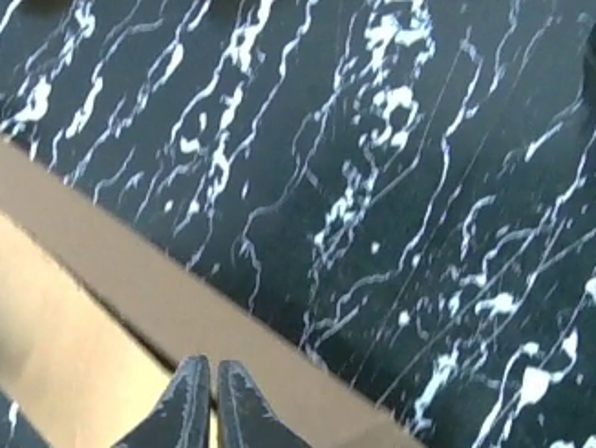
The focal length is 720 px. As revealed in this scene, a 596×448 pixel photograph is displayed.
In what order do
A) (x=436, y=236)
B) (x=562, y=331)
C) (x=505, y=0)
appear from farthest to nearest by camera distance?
(x=505, y=0)
(x=436, y=236)
(x=562, y=331)

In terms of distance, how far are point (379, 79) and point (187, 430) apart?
1.380ft

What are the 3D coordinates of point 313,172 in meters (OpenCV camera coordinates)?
(0.009, -0.033, 0.486)

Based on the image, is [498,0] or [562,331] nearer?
[562,331]

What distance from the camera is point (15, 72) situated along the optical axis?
0.613 m

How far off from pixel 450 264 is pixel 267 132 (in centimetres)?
15.9

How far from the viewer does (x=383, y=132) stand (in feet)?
1.573

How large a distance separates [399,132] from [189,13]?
20.7 centimetres

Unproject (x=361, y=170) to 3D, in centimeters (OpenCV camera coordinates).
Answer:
(3.9, -3.3, 47.5)

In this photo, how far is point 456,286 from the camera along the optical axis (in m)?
0.429

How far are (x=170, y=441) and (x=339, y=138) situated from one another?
15.99 inches

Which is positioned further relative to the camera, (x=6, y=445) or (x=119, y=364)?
(x=6, y=445)

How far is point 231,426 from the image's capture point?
102mm

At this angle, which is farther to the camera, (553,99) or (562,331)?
(553,99)

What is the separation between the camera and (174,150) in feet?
1.732

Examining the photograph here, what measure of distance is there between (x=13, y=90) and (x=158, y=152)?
0.171 m

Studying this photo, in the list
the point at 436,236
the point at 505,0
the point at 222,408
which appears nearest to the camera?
the point at 222,408

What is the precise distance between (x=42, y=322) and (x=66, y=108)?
1.094 feet

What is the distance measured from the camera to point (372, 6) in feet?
1.694

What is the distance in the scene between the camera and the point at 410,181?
1.512 ft

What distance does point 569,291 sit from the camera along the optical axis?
1.341 feet

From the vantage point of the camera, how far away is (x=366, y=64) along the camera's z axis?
501 millimetres

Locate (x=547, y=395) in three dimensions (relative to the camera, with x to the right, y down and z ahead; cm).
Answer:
(13.3, 9.3, 39.3)
